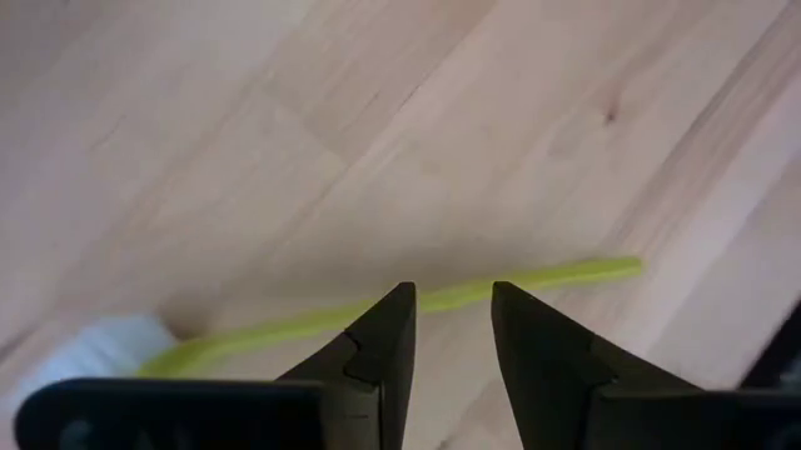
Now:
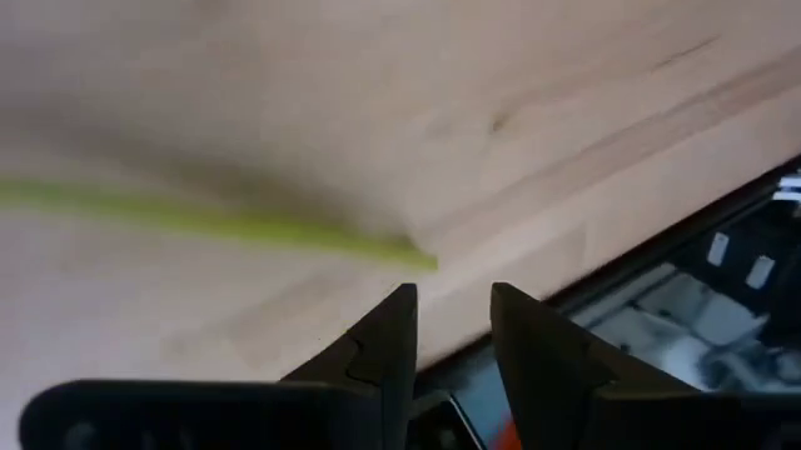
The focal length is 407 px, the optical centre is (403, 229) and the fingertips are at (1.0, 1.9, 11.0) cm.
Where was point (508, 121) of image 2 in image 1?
[620, 105]
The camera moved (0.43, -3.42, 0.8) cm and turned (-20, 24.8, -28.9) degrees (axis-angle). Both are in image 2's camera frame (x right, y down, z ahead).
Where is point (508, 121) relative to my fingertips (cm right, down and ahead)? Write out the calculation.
In image 1: (620, 105)
Lens distortion: small
Without the rotation = (620, 105) rotated by (20, -24.8, 28.9) degrees = (510, 47)
Shift in y = 47 - 121 = -74 px
Pixels from centre = 47 - 229 = -182 px
Depth = (focal length * move down - pixels from centre * move ahead) / shift = (407 * (-3.42) - (-182) * 0.8) / (-74) = (-1391.94 - (-145.6)) / (-74) = -1246.34 / (-74) = 16.8 cm
Right of the camera = (x - centre x) * depth / focal length = (508 - 403) * 16.8 / 407 = 4.3 cm
Down from the camera = (y - centre y) * depth / focal length = (121 - 229) * 16.8 / 407 = -4.5 cm
From the fingertips = (right, down, depth) - fingertips = (4.3, -4.5, 16.8) - (1.0, 1.9, 11.0) = (3.3, -6.4, 5.8) cm
Between the fingers? no
